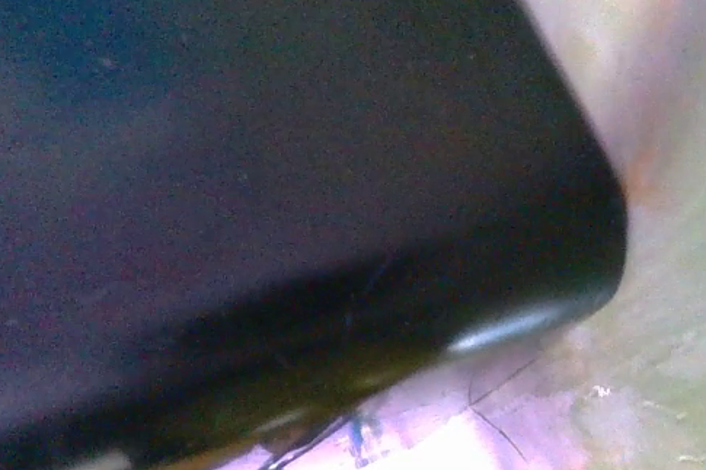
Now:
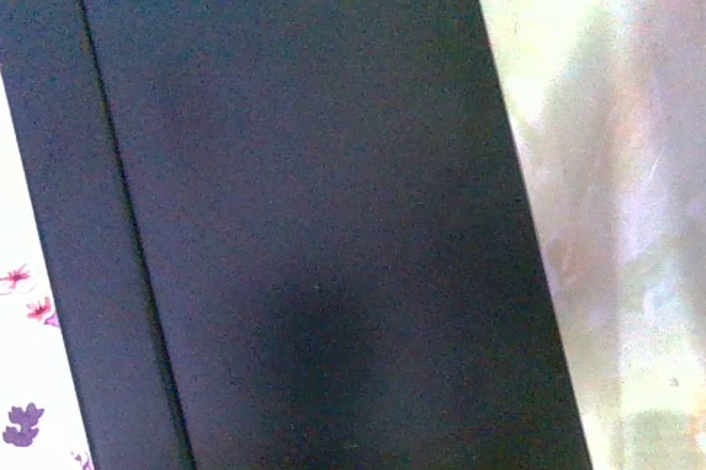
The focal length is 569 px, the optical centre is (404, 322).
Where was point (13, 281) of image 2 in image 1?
hidden
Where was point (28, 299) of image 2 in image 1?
hidden
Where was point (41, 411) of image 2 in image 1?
out of view
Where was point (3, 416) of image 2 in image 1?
out of view
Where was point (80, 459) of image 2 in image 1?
out of view
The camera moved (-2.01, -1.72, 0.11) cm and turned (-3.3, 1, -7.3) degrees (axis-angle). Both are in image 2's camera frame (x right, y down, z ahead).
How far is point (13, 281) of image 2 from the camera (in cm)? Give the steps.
In image 1: hidden, so can't triangulate
Depth by eye ≈ 74.8 cm
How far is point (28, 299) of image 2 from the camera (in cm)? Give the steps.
In image 1: hidden, so can't triangulate
Depth by eye ≈ 74.5 cm
